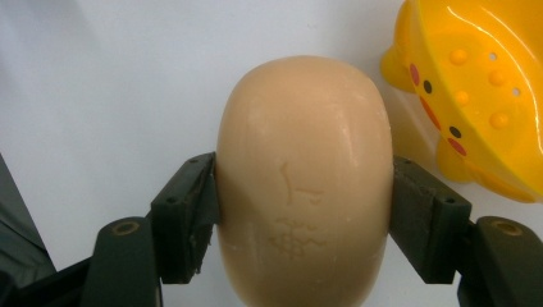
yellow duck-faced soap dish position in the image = (x=478, y=90)
